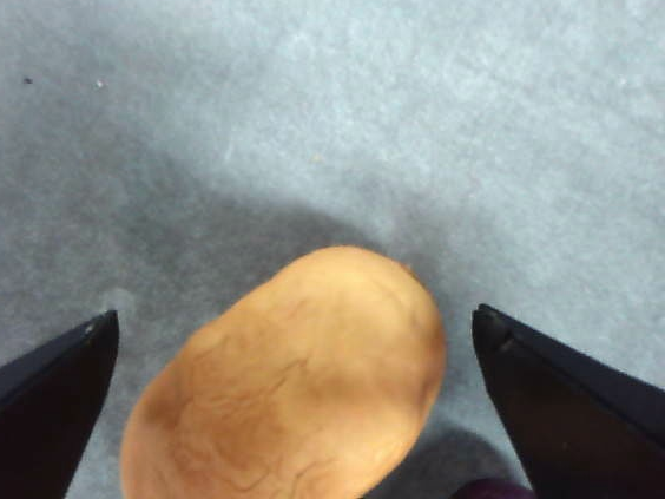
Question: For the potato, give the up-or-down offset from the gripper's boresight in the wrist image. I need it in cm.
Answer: 0.3 cm down

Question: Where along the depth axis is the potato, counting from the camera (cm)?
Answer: 11.5 cm

